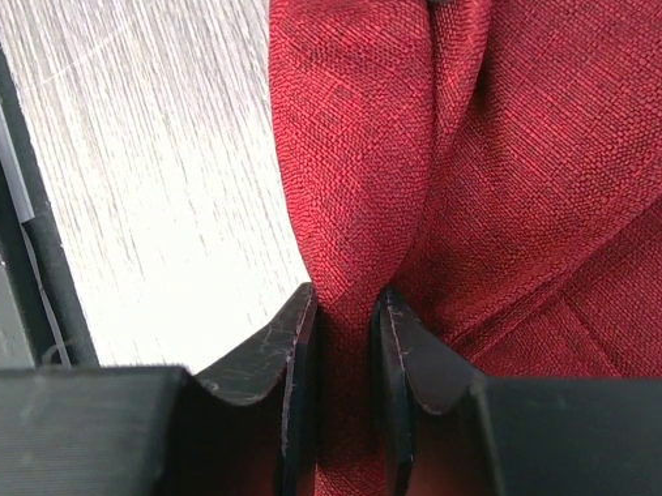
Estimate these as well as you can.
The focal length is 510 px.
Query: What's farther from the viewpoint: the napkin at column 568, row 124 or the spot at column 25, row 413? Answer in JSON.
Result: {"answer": "napkin at column 568, row 124"}
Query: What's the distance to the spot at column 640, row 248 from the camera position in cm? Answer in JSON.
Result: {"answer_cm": 11.5}
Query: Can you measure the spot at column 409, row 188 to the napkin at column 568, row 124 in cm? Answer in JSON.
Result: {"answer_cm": 4.0}
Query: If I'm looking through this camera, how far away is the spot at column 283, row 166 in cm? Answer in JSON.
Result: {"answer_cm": 12.4}
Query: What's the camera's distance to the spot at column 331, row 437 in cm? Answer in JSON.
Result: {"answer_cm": 12.6}
